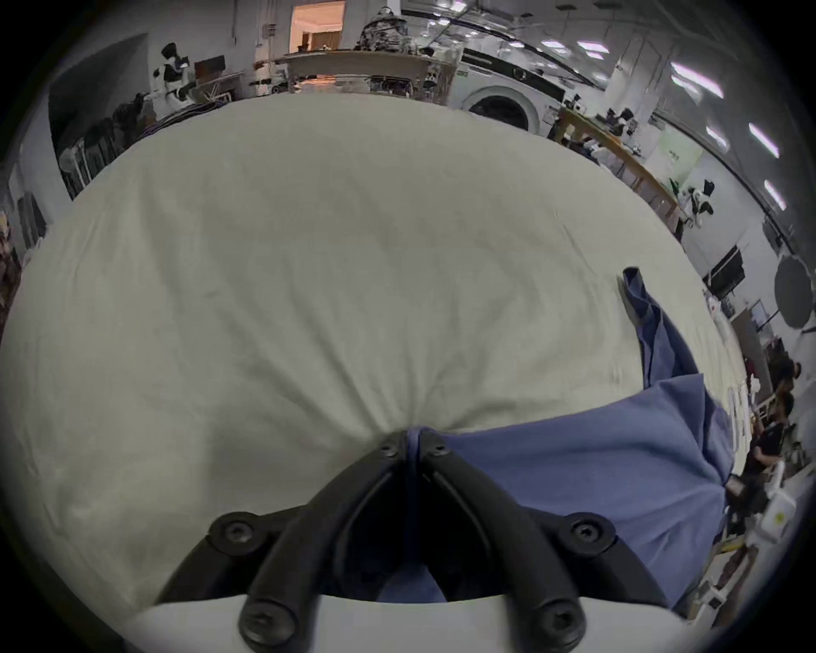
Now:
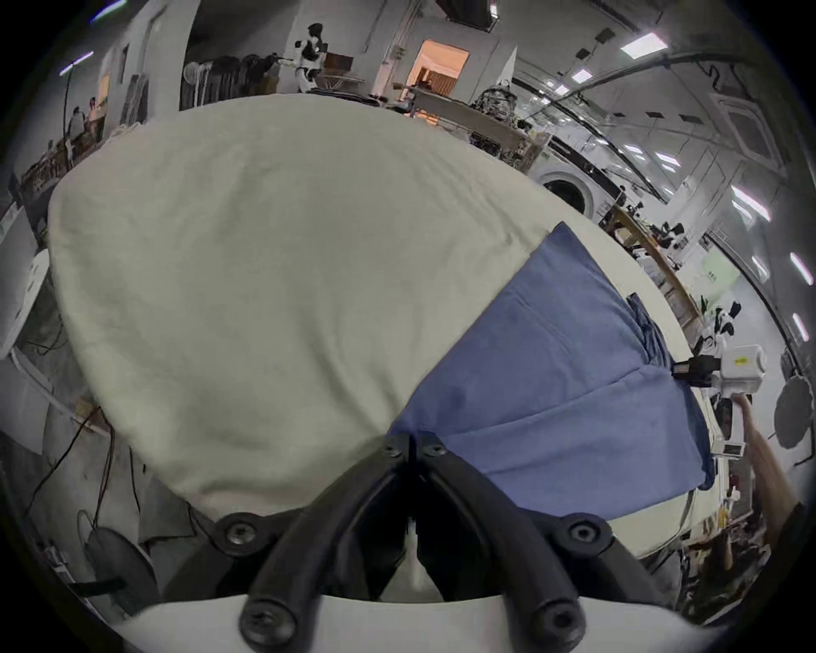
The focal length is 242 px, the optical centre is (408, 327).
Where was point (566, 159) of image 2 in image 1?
[489, 70]
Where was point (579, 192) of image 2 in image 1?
[516, 104]
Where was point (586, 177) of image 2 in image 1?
[520, 85]
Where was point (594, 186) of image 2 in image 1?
[532, 93]
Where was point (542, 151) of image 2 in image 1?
[457, 70]
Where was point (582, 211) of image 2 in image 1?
[525, 124]
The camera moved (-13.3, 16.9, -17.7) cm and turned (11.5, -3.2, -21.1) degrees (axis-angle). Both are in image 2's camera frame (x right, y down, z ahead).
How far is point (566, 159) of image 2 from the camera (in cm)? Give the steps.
In image 1: (489, 70)
Lens distortion: too large to triangulate
Depth: about 100.2 cm
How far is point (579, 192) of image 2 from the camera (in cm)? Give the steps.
In image 1: (516, 104)
Lens distortion: too large to triangulate
Depth: about 112.2 cm
